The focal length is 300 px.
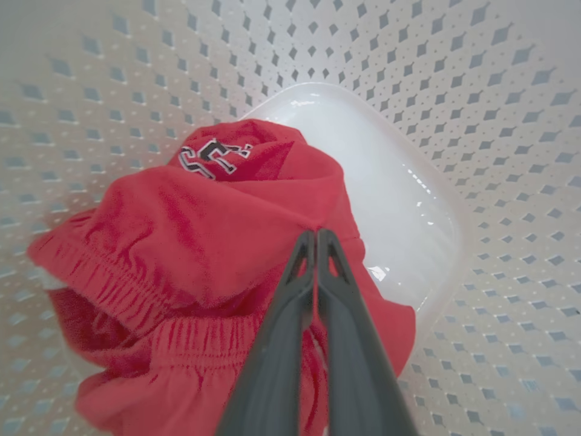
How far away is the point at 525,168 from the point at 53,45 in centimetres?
18.8

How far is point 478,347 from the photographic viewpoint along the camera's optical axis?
0.139 metres

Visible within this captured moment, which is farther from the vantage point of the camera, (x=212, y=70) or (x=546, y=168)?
(x=212, y=70)

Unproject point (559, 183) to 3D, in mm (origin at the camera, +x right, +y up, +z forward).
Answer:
(117, 16, 117)

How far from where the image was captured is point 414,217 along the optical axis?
0.622 feet

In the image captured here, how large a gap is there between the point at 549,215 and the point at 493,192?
2.8 cm

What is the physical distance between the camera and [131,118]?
14.2cm

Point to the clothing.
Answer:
(198,231)

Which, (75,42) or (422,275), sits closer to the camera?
(75,42)

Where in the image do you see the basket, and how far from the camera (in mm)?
(531, 182), 129 mm

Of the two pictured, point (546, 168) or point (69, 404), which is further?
point (69, 404)

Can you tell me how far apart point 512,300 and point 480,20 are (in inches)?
4.98

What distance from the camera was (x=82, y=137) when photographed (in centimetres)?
13.1

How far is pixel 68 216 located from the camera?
0.492 ft

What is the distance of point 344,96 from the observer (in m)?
0.181

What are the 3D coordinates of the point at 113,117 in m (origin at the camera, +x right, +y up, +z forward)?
(-0.077, 0.044, 0.134)

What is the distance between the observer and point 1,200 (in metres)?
0.120

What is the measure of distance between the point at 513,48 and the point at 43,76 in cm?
16.6

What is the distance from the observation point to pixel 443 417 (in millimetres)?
132
